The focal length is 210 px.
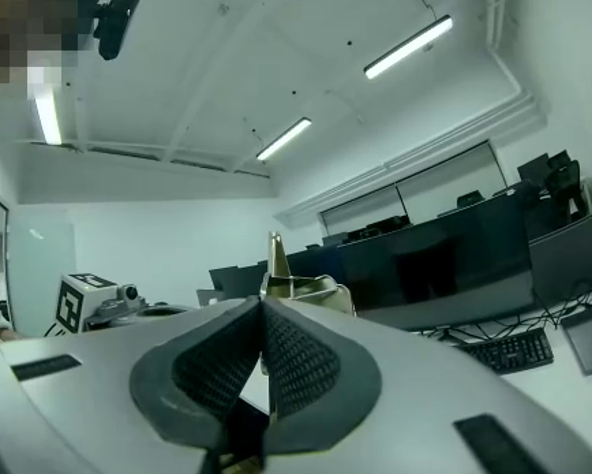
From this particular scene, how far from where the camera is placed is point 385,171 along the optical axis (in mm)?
3375

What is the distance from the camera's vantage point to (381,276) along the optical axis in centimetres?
74.5

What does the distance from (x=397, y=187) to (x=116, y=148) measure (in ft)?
17.244

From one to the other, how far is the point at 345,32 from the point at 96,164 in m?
4.289

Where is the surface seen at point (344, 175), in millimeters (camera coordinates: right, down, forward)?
(1001, -1208, 4038)

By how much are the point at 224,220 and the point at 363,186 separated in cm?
277.0

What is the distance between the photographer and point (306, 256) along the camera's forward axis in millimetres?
1403

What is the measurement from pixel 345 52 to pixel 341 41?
0.208m

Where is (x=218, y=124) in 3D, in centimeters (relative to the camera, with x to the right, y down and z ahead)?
(-129.2, -189.8, 300.4)

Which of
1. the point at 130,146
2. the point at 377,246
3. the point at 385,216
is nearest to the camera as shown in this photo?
the point at 377,246

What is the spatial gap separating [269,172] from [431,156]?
147.52 inches

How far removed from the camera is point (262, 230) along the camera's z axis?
181.74 inches

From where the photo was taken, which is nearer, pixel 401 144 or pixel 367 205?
pixel 401 144

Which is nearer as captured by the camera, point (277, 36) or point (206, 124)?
point (277, 36)

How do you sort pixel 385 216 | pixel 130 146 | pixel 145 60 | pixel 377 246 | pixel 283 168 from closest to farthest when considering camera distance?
1. pixel 377 246
2. pixel 145 60
3. pixel 130 146
4. pixel 385 216
5. pixel 283 168

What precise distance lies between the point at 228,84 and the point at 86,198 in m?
2.802

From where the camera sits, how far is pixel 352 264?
0.801 meters

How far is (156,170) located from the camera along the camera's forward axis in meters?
3.104

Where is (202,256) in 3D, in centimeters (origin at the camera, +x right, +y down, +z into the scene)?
(-162.4, 37.9, 342.4)

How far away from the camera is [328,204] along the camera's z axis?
4.394m

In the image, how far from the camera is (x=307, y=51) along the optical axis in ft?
6.623

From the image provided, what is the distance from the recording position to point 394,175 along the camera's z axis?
348.2 cm

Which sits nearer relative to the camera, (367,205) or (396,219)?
(396,219)
